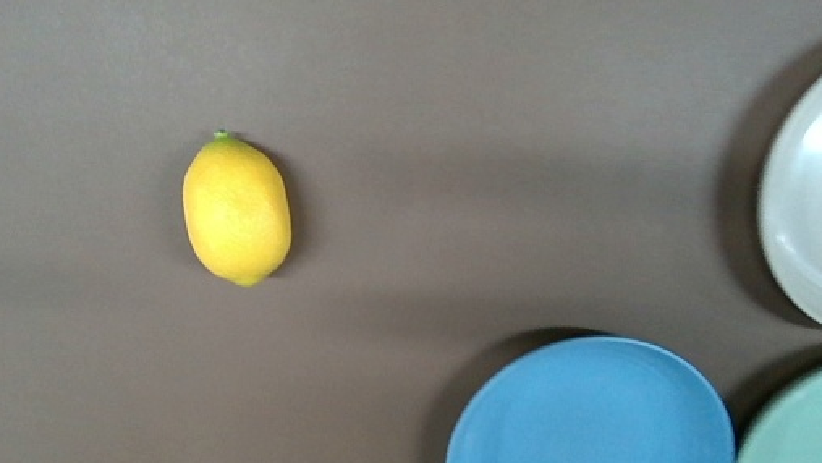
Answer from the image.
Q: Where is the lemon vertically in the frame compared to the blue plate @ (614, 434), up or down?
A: up
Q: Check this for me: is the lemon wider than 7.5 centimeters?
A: no
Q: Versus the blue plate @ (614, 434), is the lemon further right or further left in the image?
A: left
